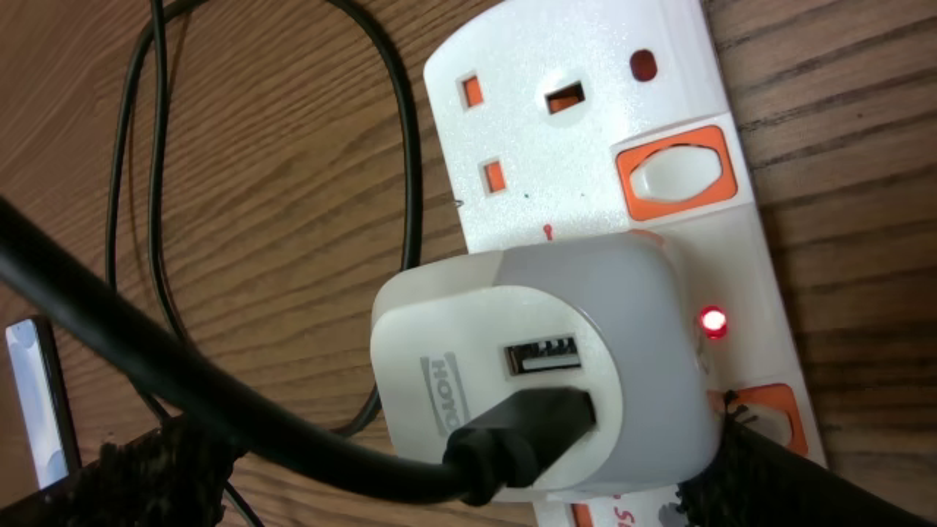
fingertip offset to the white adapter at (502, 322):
1 centimeter right / 3 centimeters up / 0 centimeters back
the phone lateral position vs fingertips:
33 centimeters left
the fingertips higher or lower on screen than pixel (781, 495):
higher
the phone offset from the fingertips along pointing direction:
22 centimeters
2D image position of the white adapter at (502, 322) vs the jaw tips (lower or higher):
higher
